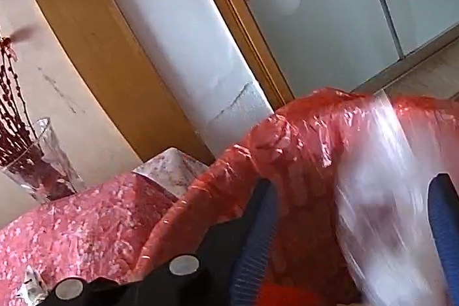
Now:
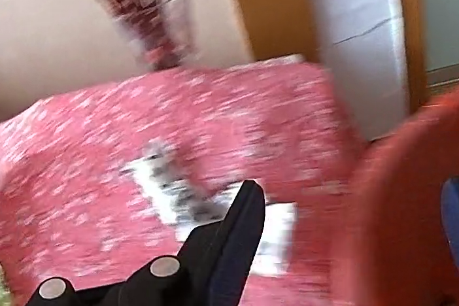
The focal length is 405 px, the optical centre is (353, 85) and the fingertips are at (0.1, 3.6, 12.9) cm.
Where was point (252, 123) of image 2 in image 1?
[84, 237]
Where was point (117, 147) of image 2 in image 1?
[13, 279]
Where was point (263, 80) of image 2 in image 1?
[95, 196]
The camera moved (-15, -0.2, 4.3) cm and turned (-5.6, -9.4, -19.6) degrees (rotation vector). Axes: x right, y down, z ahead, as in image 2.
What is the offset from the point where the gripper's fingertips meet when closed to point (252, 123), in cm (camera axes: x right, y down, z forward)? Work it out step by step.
Match in image 1: (84, 237)
Lens distortion: too large to triangulate
Depth ~ 30.0 cm
Right of the camera ~ -7.8 cm
Down from the camera ~ 2.9 cm
From the fingertips = (right, down, depth) - fingertips = (-7.8, 2.9, 30.0) - (0.1, 3.6, 12.9) = (-7.9, -0.7, 17.1) cm
Between the fingers? no
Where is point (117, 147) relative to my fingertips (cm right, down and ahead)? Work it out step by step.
Match in image 1: (13, 279)
Lens distortion: too large to triangulate
Depth ~ 30.2 cm
Right of the camera ~ -20.4 cm
Down from the camera ~ 5.3 cm
From the fingertips = (right, down, depth) - fingertips = (-20.4, 5.3, 30.2) - (0.1, 3.6, 12.9) = (-20.5, 1.7, 17.3) cm
Between the fingers? no
